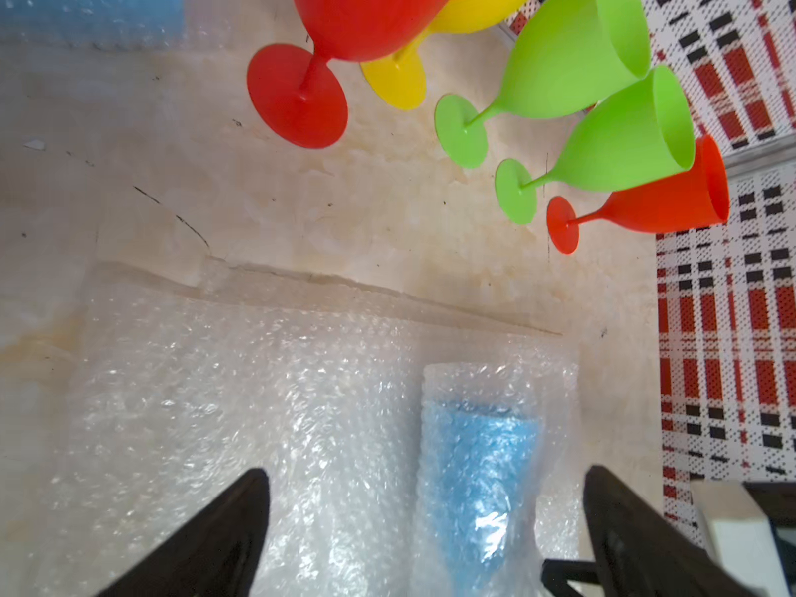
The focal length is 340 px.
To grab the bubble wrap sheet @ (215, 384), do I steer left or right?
Left
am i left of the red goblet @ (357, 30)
Nope
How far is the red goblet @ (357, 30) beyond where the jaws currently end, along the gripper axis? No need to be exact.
~14 cm
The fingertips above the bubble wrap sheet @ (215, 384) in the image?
Nope
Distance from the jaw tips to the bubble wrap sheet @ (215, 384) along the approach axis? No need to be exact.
~10 cm
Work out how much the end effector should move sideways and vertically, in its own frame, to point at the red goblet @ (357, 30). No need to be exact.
Left: 3 cm, then up: 12 cm
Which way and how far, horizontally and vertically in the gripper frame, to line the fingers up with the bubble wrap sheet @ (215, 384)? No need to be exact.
Left: 13 cm, then down: 5 cm
